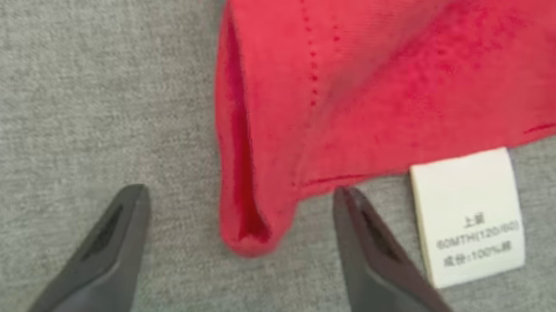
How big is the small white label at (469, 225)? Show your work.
Physical size ≈ 3.2 cm
Endpoints: (456, 159), (480, 279)
Apparent size = √((480 - 456)² + (279 - 159)²) = 122 px
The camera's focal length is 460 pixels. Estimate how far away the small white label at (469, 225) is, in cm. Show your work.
Distance = focal length · physical size / apparent size = 460 · 3.2 / 122 = 12.1 cm
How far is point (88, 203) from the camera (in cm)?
10.4
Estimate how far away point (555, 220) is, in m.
0.127
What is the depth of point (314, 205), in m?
0.114
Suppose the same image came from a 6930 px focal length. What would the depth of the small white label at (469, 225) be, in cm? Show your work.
Distance = focal length · physical size / apparent size = 6930 · 3.2 / 122 = 181.8 cm
